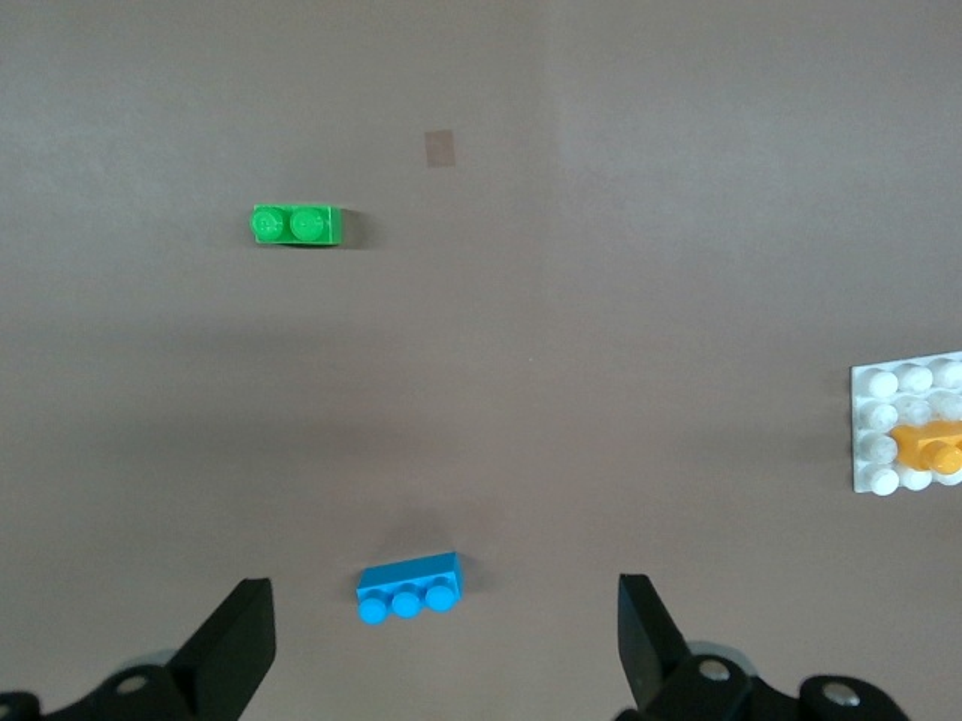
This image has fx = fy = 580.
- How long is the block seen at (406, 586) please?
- Approx. 3.8 inches
